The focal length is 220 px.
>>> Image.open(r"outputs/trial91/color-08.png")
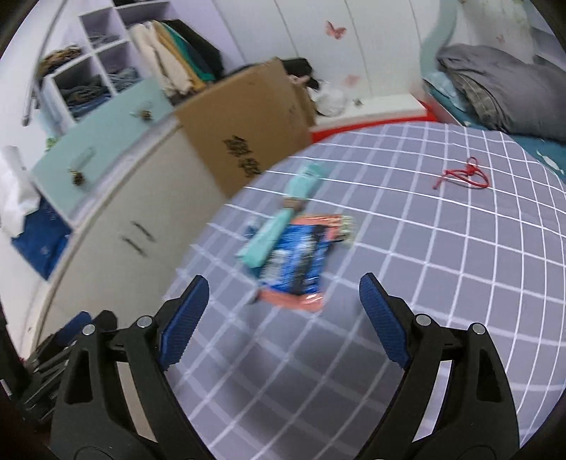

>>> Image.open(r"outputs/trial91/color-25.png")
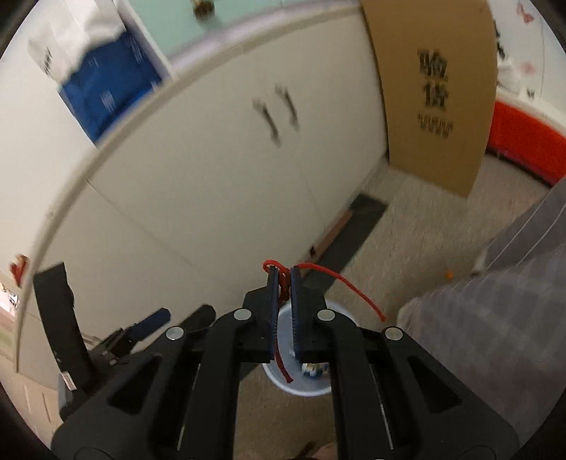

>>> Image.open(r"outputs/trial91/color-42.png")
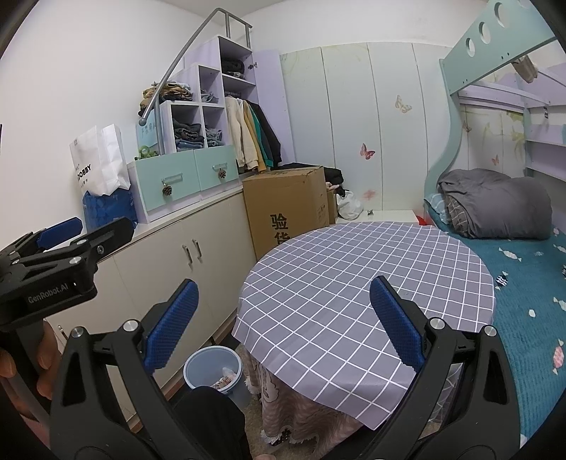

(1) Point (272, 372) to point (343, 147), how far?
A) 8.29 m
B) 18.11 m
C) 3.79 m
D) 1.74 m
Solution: D
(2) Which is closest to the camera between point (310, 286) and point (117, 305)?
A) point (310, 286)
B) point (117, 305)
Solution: A
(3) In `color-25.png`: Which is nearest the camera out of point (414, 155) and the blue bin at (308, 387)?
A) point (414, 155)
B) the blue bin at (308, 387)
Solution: B
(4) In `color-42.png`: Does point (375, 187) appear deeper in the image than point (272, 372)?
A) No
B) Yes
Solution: B
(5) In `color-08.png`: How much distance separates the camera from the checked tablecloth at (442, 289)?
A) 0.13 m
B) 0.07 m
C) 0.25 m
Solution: A
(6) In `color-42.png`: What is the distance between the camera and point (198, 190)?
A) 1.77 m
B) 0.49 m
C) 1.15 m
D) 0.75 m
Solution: C
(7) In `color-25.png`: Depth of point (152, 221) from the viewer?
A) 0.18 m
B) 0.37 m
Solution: B
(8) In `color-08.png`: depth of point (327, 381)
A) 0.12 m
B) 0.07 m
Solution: A
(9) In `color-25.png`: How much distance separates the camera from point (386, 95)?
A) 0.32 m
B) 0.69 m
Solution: B
